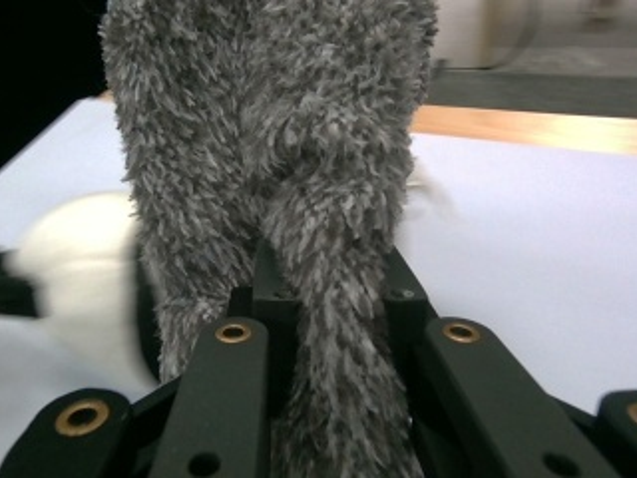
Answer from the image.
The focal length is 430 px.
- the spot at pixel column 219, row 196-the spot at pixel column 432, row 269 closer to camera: The spot at pixel column 219, row 196.
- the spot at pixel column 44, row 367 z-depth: 0.32 meters.
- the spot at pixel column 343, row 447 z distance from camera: 0.07 meters.
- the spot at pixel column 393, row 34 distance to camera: 0.08 meters.
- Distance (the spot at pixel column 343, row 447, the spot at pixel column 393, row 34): 0.07 meters.
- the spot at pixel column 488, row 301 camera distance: 0.29 meters.
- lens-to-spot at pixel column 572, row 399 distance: 0.24 meters.
